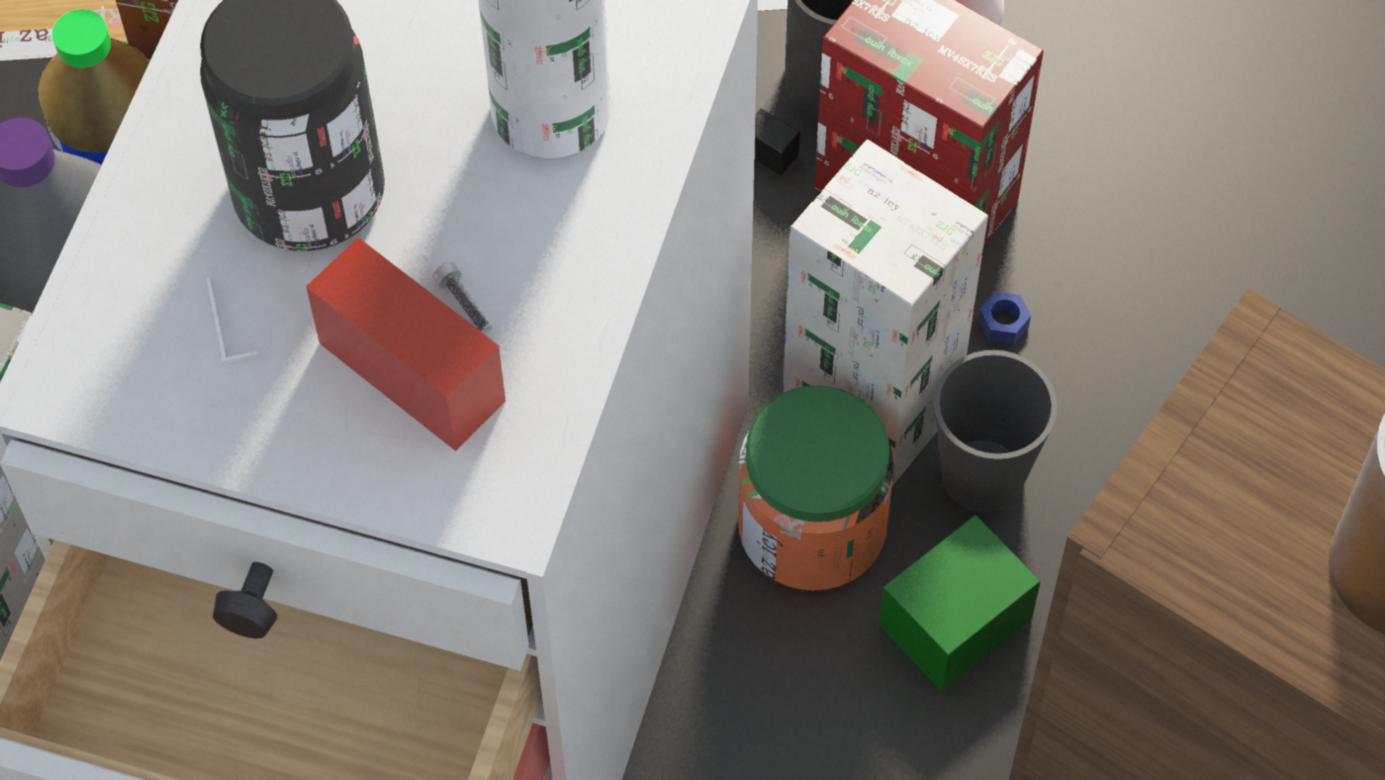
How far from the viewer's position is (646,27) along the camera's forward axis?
4.515ft

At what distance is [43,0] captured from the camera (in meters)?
2.63

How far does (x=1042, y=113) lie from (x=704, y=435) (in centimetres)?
36.5

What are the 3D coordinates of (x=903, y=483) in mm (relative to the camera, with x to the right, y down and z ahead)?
(120, 53, 1727)

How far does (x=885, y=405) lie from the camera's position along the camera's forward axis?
164.8cm

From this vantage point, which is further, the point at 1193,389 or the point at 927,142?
the point at 927,142

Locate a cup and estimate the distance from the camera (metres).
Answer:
(991,422), 1.720 metres

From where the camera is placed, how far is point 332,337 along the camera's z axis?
4.199 feet

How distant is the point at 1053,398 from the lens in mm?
1655

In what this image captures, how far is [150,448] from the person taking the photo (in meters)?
1.28

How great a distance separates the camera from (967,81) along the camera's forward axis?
5.468 feet

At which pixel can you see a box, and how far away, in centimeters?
(930, 97), 166.2 centimeters

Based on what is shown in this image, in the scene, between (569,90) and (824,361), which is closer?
(569,90)

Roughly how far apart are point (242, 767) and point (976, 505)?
502mm

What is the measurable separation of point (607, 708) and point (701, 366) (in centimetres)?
17.8

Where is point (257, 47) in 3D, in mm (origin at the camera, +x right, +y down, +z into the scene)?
(-176, -139, 1230)

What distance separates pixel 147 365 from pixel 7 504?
253 millimetres

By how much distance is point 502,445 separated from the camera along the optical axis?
1.28 metres

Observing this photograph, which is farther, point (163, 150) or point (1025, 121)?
point (1025, 121)
